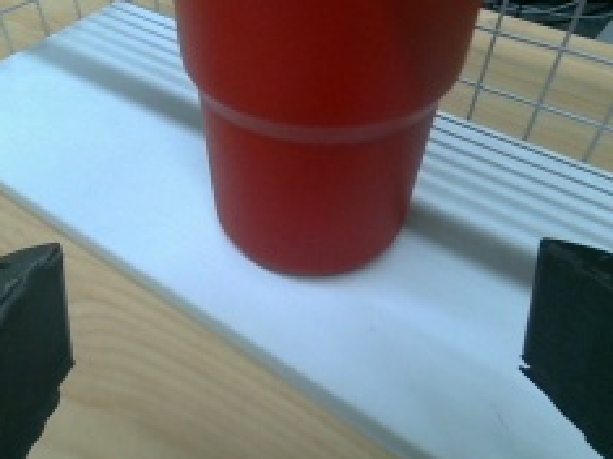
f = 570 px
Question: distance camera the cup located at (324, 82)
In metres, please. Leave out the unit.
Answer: 0.142

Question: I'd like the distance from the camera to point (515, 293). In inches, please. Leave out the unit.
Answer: 8.6

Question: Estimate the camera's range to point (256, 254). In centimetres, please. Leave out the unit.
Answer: 21.2

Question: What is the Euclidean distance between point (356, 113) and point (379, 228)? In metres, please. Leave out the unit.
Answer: 0.062

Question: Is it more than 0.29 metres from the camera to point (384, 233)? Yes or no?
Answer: No

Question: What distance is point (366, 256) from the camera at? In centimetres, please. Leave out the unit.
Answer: 21.4

